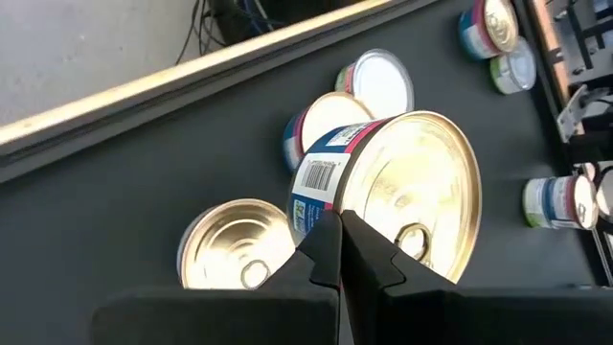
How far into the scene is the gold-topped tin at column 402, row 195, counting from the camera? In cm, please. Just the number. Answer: 13.0
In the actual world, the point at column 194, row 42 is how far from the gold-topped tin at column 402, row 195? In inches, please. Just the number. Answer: 43.9
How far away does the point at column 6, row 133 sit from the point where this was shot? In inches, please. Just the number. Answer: 7.0
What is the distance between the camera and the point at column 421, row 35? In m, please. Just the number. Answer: 0.414
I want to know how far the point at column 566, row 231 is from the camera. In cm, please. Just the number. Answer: 60.8
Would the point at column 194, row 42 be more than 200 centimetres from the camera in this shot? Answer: no
